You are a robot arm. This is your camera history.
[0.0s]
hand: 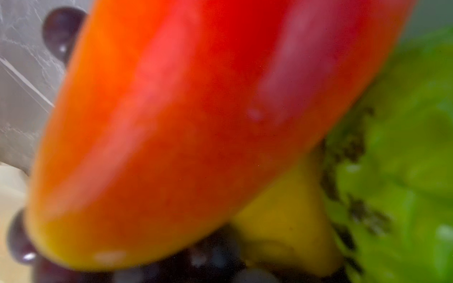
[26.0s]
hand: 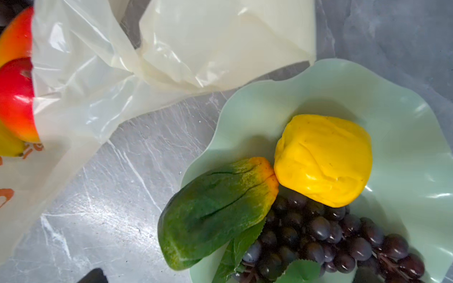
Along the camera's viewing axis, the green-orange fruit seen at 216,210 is fifteen centimetres out.
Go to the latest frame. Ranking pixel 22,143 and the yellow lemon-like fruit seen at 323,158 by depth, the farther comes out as pixel 22,143.
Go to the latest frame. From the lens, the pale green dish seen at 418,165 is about twenty centimetres away.
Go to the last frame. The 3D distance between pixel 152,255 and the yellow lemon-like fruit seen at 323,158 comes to nineteen centimetres.
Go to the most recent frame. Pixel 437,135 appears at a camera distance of eighteen centimetres.
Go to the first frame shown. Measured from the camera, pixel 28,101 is twenty-three centimetres away.
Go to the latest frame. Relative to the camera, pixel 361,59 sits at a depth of twenty-four centimetres.
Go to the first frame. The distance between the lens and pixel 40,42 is twenty centimetres.
